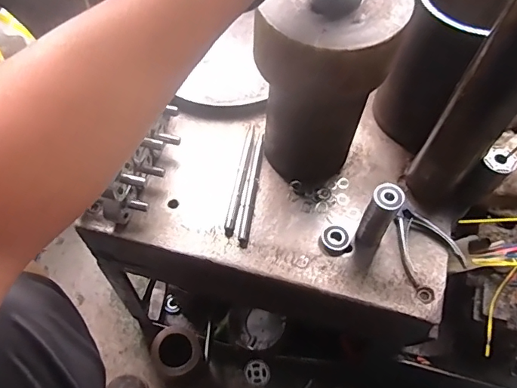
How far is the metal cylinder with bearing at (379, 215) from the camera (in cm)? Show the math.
Opposite edges: (395, 184), (366, 248)
Physical size ≈ 8.1 cm
Size in the image = √((395 − 366)² + (248 − 184)²) = 70 px
Focal length ≈ 450 px
Distance from the camera = focal length × physical size ÷ size in the image = 450 × 8.1 ÷ 70 = 52.1 cm
